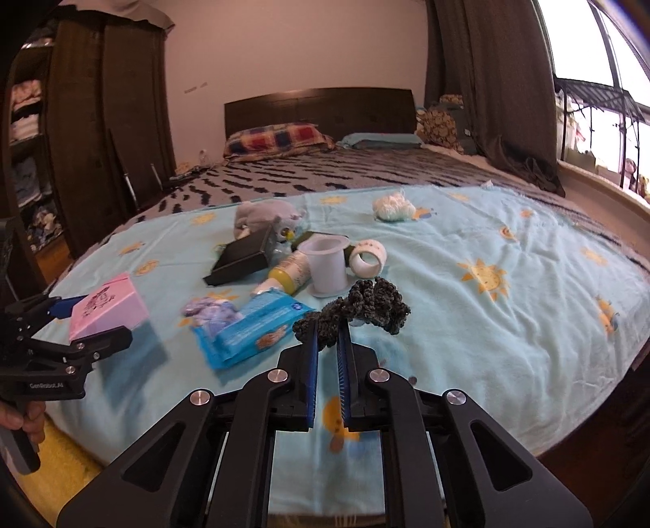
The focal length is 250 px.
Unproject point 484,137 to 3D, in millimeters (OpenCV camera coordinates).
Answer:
(876, -709, 1027)

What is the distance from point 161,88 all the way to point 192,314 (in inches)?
90.35

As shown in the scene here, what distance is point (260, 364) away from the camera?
16.6cm

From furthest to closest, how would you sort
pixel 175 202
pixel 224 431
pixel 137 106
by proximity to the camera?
pixel 137 106 → pixel 175 202 → pixel 224 431

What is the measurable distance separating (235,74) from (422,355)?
7.170 ft

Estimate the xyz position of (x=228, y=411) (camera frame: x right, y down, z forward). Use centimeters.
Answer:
(-3.0, 4.5, 6.5)

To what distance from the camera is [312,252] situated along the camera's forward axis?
225mm

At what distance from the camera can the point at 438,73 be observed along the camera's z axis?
4.562 ft

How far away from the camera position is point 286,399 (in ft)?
0.230

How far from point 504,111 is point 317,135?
109.4 centimetres

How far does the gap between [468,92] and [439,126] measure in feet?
1.191

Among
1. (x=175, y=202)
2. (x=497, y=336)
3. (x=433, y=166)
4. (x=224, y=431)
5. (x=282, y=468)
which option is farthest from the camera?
(x=433, y=166)

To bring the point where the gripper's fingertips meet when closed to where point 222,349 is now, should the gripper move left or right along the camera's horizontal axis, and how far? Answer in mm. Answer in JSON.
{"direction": "left", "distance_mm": 71}

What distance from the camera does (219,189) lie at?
0.823m

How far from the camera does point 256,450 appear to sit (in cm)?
4.5

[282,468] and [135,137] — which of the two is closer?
[282,468]

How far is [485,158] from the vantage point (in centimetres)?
110.3

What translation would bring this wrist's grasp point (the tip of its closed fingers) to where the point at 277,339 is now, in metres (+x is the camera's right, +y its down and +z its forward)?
(-0.036, 0.017, 0.050)

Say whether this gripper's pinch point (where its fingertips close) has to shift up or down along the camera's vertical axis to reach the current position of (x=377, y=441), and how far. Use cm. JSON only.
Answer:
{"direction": "down", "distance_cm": 6.4}

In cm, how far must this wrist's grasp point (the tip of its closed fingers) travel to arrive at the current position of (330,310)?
1.4

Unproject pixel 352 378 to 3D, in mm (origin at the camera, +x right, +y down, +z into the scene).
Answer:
(10, 38, 78)

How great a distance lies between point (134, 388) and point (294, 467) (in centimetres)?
14.4

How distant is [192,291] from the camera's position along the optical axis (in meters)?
0.262

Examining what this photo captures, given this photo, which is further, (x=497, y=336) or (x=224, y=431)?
(x=497, y=336)

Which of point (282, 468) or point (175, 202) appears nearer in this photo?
point (282, 468)

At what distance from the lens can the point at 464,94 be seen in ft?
3.691

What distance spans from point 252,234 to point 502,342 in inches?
11.60
